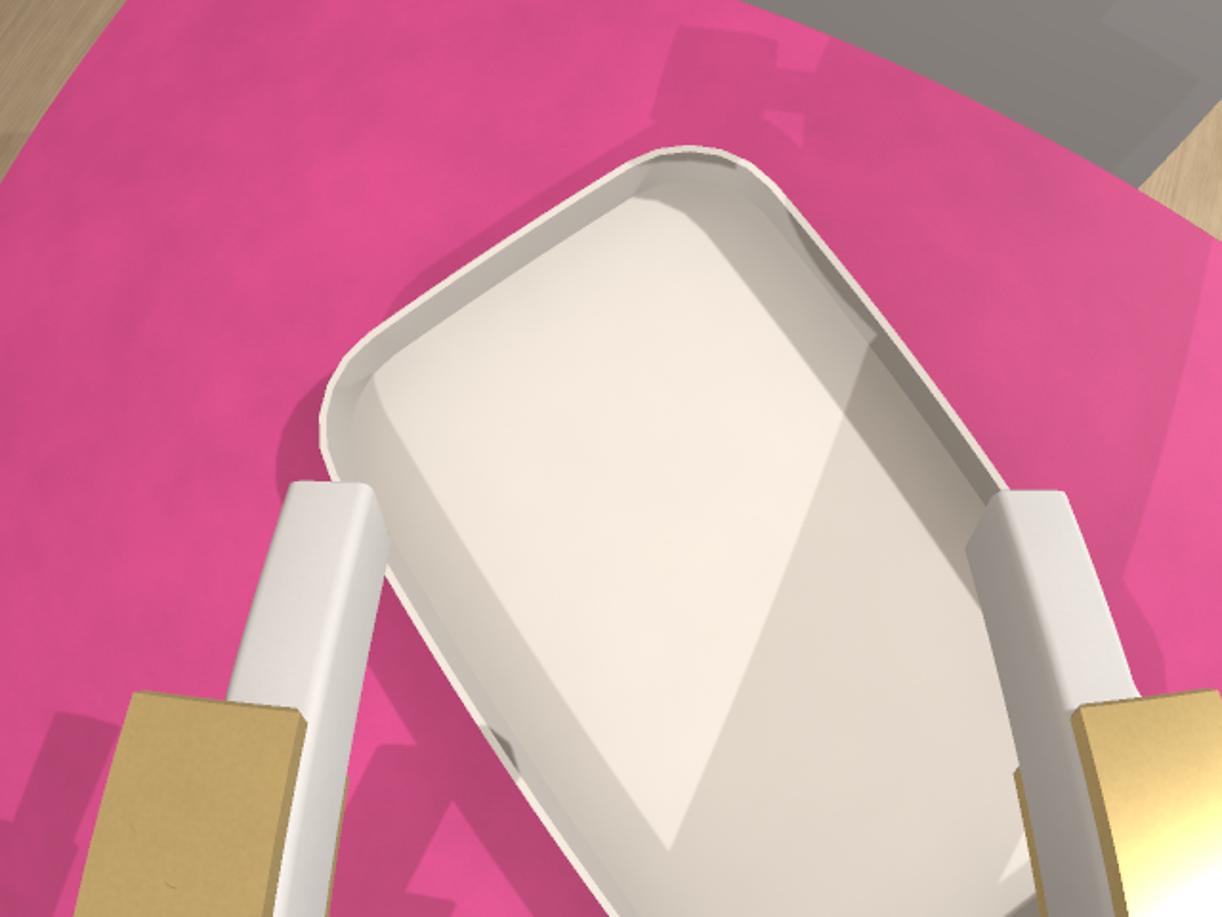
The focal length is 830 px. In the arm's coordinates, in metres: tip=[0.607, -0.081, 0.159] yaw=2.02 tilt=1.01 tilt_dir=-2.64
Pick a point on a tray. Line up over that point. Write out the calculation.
Tray: at (697, 554)
Where the gripper would land if lowered straight down: (693, 562)
Error right in the image ≈ 0.002 m
Error up in the image ≈ 0.001 m
Image right, in the arm's axes = (cos(yaw), sin(yaw)) = (cos(2.02), sin(2.02)) = (-0.434, 0.901)
Image up, in the arm's axes = (-sin(yaw), cos(yaw)) = (-0.901, -0.434)
Move = error right * image right + error up * image up = 0.002 * (-0.434, 0.901) + 0.001 * (-0.901, -0.434) = (-0.002, 0.001) m
Goal = tip + move = (0.607, -0.081) + (-0.002, 0.001) = (0.605, -0.080) m
Length of the move = sqrt((-0.002)^2 + 0.001^2) = 0.002 m
Lined up already (within 0.02 m)? 0.002 < 0.02, so yes
